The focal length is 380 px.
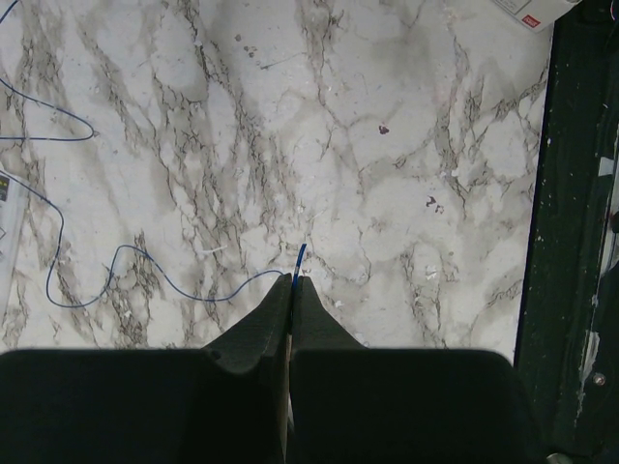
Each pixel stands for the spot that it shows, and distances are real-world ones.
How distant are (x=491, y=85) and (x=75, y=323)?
1.571 feet

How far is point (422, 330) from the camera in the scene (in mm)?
377

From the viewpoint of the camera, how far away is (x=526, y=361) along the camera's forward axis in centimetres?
37.5

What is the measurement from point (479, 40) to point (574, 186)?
157 mm

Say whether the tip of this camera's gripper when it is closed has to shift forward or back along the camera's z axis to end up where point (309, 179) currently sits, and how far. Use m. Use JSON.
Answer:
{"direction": "forward", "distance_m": 0.210}

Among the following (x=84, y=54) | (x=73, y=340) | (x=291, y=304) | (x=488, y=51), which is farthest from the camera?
(x=73, y=340)

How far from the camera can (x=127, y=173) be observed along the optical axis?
37.2 centimetres

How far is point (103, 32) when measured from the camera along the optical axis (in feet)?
1.145

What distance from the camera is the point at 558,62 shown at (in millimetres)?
324

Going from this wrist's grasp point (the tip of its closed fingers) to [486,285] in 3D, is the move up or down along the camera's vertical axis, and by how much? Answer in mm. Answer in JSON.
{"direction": "down", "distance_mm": 28}

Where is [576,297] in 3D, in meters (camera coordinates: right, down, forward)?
(0.253, 0.058, 0.359)

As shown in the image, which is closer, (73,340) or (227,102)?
(227,102)

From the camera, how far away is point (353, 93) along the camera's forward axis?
34.2 cm

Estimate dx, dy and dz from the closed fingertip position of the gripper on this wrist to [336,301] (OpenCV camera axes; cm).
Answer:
(3.0, 4.5, 22.9)

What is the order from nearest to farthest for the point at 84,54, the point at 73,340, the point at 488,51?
1. the point at 488,51
2. the point at 84,54
3. the point at 73,340

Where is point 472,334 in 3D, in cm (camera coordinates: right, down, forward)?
(15.8, 9.8, 37.4)

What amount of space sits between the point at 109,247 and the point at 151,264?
47 millimetres

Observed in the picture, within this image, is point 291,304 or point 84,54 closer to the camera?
point 291,304

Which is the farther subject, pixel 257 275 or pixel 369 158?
pixel 257 275

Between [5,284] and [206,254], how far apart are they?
0.229 m

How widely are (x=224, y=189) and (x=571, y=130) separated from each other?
1.051ft

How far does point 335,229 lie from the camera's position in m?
0.366

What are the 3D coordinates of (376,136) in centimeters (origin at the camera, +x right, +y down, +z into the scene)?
(5.9, -9.2, 34.7)

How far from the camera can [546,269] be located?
0.357 m

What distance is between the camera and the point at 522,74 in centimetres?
32.8

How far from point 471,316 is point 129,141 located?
37.6cm

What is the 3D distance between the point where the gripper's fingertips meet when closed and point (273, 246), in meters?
0.227
